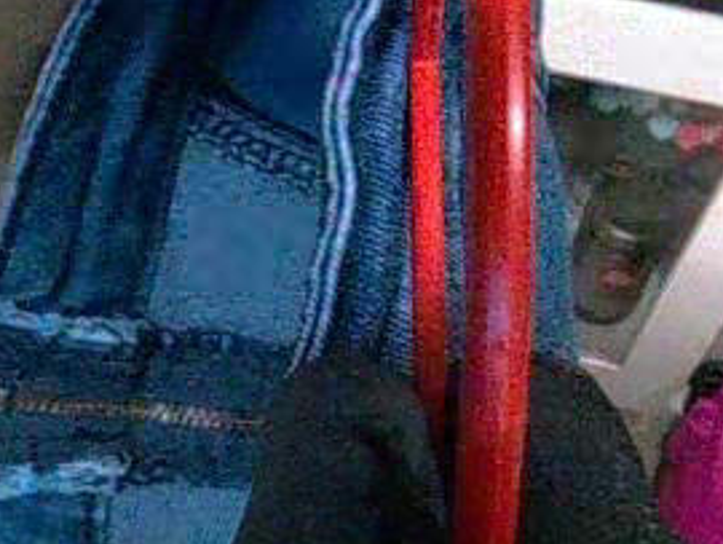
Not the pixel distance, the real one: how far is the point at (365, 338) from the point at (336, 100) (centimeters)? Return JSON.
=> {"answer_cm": 2.4}
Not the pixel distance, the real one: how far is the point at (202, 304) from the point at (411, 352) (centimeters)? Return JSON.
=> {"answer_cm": 6.6}
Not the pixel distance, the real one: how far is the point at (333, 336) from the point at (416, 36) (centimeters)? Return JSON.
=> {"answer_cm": 2.9}
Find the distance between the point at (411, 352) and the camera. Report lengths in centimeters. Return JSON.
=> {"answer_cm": 9.4}
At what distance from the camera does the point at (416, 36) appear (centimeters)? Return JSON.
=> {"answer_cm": 10.1}
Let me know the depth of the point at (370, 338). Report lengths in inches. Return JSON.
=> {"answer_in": 3.9}
